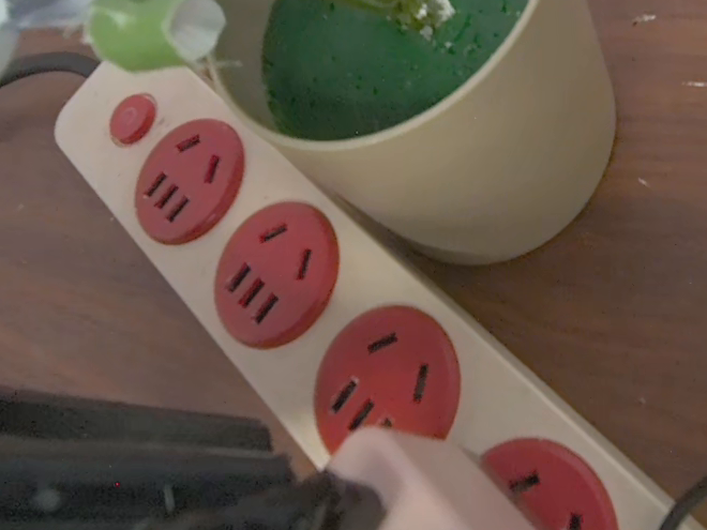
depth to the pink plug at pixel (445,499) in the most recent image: 0.114 meters
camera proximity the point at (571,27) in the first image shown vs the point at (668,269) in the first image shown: the point at (571,27) in the first image shown
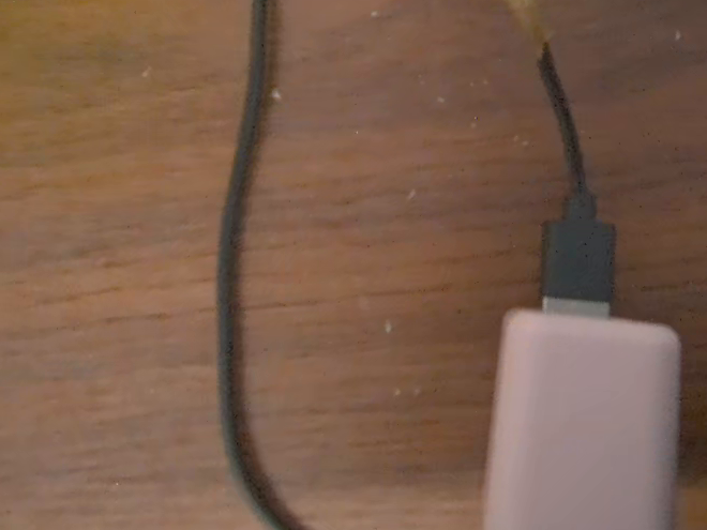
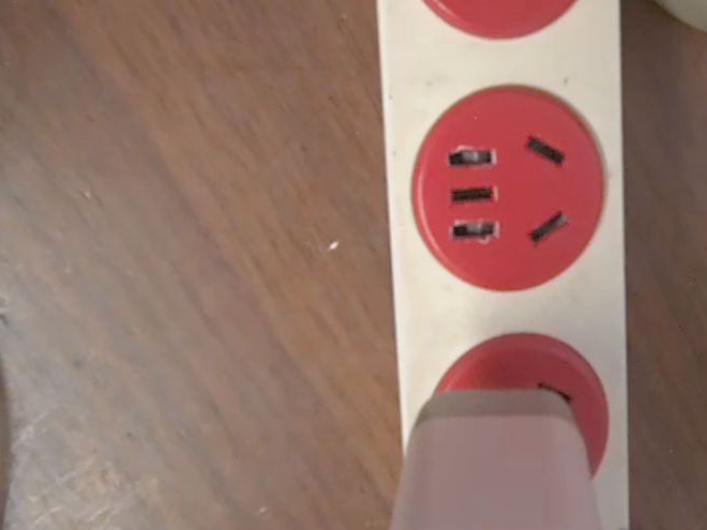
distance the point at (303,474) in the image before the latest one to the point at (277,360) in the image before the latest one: 0.020 meters
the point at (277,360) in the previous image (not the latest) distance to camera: 0.144 meters
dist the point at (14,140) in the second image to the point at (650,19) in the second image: 0.128 meters
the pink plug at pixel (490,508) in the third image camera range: 0.082 meters
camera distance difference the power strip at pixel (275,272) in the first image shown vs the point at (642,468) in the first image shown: 0.037 meters
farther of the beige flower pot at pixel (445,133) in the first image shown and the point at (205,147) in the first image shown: the point at (205,147) in the first image shown
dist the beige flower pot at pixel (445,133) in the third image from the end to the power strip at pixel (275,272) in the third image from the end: 0.076 meters
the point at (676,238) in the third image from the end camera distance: 0.178 meters
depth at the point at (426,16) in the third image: 0.120 meters
